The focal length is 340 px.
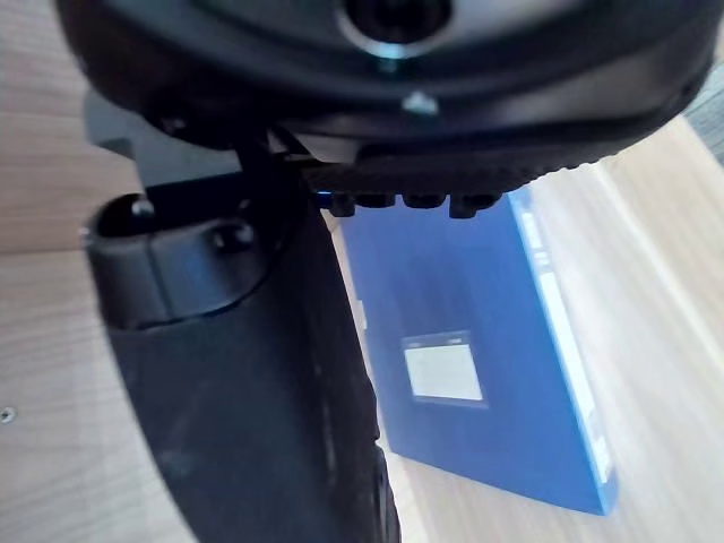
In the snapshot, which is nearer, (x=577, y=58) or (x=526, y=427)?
(x=577, y=58)

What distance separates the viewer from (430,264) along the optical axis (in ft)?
0.89

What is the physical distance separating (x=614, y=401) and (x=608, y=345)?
0.106ft

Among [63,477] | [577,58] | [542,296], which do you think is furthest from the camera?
[63,477]

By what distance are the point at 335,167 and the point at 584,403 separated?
205mm

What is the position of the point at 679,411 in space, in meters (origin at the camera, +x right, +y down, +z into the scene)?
(0.161, 0.070, 0.175)

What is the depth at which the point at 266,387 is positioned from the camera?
0.05 m

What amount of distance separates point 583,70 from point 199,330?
0.06m

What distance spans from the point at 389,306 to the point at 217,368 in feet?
0.94

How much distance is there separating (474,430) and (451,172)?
0.791 ft

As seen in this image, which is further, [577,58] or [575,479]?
[575,479]

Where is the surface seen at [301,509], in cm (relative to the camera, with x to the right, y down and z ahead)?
(-1.1, 3.8, 5.6)

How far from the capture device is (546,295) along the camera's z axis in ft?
0.64

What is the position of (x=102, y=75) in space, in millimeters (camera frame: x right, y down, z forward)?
(-36, -27, 45)

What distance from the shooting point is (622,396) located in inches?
7.70

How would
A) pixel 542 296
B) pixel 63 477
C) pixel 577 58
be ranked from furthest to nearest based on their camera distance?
pixel 63 477
pixel 542 296
pixel 577 58

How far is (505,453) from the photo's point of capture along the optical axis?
23.4 cm

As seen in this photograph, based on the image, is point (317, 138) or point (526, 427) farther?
point (526, 427)

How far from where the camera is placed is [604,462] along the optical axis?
19.3 centimetres

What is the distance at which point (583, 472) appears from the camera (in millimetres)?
190

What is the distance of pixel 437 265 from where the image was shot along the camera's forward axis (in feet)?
0.87

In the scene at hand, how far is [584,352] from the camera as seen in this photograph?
8.30 inches

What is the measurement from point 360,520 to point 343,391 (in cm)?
2.7
